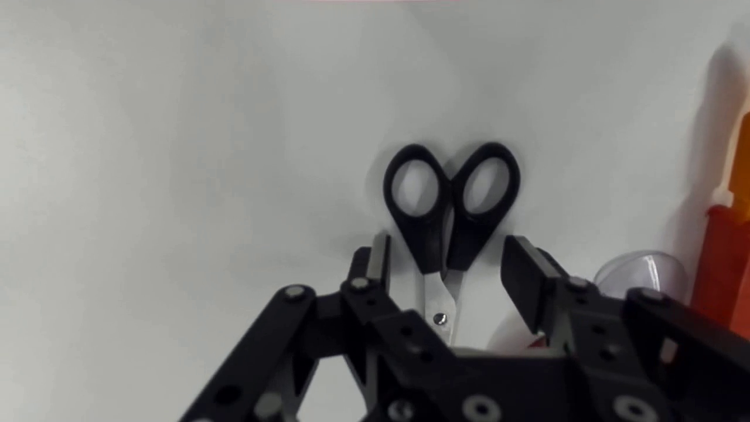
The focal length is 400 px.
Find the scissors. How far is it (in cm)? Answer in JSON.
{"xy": [423, 229], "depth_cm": 15.6}
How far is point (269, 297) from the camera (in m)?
0.17
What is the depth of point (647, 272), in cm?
17.6
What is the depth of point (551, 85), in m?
0.14
